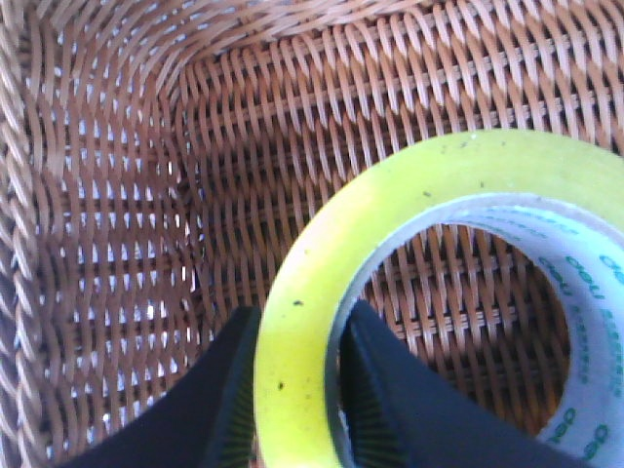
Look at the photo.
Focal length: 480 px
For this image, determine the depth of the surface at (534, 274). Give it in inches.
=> Roughly 6.6 in
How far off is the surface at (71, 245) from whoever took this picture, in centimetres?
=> Roughly 15.1 cm
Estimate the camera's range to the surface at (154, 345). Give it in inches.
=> Roughly 6.6 in
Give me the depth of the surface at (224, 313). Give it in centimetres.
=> Roughly 18.3 cm
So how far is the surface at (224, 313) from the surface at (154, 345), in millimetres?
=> Roughly 28 mm
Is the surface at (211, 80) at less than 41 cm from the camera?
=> Yes
